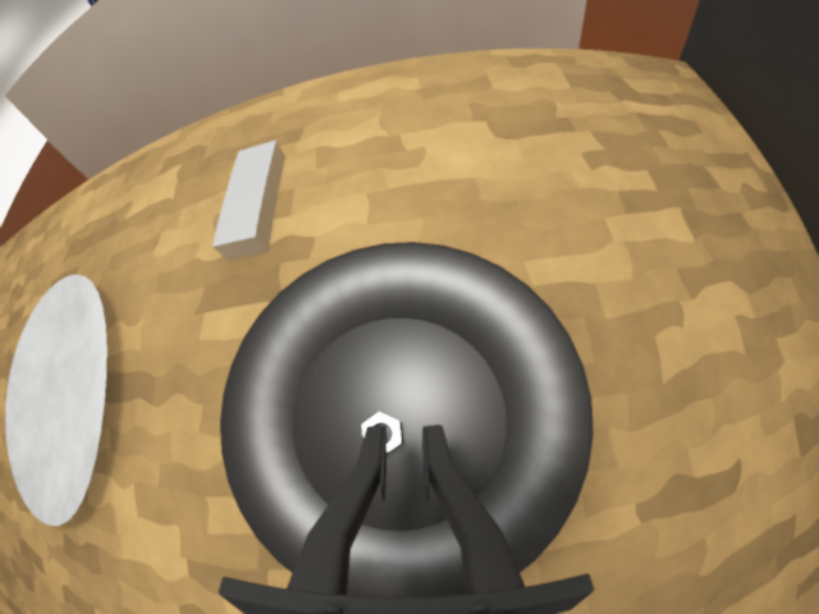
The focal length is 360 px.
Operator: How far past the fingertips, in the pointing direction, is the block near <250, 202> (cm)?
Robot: 15.5
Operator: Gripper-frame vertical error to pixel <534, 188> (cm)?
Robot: up 7.2
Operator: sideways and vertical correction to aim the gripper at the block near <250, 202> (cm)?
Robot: left 11.4, up 6.4
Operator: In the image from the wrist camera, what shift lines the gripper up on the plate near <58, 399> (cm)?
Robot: left 34.8, down 8.2
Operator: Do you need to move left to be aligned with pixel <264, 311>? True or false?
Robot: true
